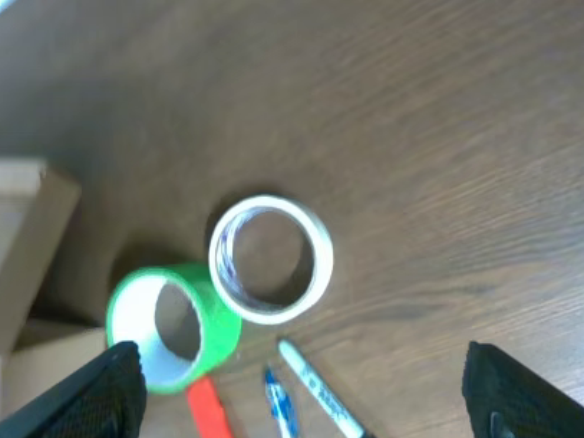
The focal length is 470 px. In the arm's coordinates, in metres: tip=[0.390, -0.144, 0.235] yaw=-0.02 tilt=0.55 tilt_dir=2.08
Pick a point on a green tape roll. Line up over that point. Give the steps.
Green tape roll: pixel (170, 372)
Spot straight below the gripper: (412, 257)
Gap right in the image ≈ -0.179 m
Gap up in the image ≈ -0.092 m
Image right, in the arm's axes = (cos(yaw), sin(yaw)) = (cos(-0.02), sin(-0.02)) = (1.000, -0.020)
Image up, in the arm's axes = (-sin(yaw), cos(yaw)) = (0.020, 1.000)
Move = gap right · image right + gap up · image up = -0.179 · (1.000, -0.020) + (-0.092) · (0.020, 1.000) = (-0.181, -0.088) m
Goal = tip + move = (0.390, -0.144) + (-0.181, -0.088) = (0.209, -0.232) m
Length of the move = √((-0.181)² + (-0.088)²) = 0.201 m
Lined up before moving (within 0.02 m)? 0.201 ≥ 0.02, so no
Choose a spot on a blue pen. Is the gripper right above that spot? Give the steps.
Blue pen: pixel (280, 405)
Spot straight below the gripper: (412, 257)
Gap right in the image ≈ -0.097 m
Gap up in the image ≈ -0.113 m
Image right, in the arm's axes = (cos(yaw), sin(yaw)) = (cos(-0.02), sin(-0.02)) = (1.000, -0.020)
Image up, in the arm's axes = (-sin(yaw), cos(yaw)) = (0.020, 1.000)
Move = gap right · image right + gap up · image up = -0.097 · (1.000, -0.020) + (-0.113) · (0.020, 1.000) = (-0.099, -0.111) m
Goal = tip + move = (0.390, -0.144) + (-0.099, -0.111) = (0.291, -0.255) m
Length of the move = √((-0.099)² + (-0.111)²) = 0.149 m
Lined up (within 0.02 m)? 0.149 ≥ 0.02, so no
